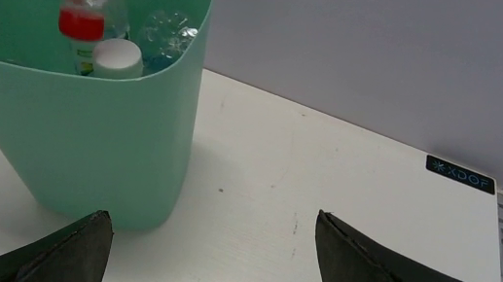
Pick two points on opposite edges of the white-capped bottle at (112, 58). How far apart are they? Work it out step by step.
Physical size ~ 3.8 cm
Edges: (92, 58), (141, 58)
Size in the image = 141 - 92 = 49 px
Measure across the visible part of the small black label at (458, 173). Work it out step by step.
Physical size ~ 11.2 cm
Edges: (426, 162), (495, 187)
Size in the image = sqrt((495 - 426)**2 + (187 - 162)**2) = 73 px
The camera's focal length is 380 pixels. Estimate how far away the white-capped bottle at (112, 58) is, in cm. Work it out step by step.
Depth = focal length * physical size / size in the image = 380 * 3.8 / 49 = 29.5 cm
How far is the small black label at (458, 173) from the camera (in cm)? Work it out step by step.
Depth = focal length * physical size / size in the image = 380 * 11.2 / 73 = 58.3 cm
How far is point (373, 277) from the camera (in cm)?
9.1
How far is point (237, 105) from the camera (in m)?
0.62
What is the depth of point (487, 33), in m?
0.45
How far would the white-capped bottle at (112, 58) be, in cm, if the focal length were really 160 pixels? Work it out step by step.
Depth = focal length * physical size / size in the image = 160 * 3.8 / 49 = 12.4 cm
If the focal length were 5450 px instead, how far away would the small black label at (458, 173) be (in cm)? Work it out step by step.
Depth = focal length * physical size / size in the image = 5450 * 11.2 / 73 = 836.2 cm
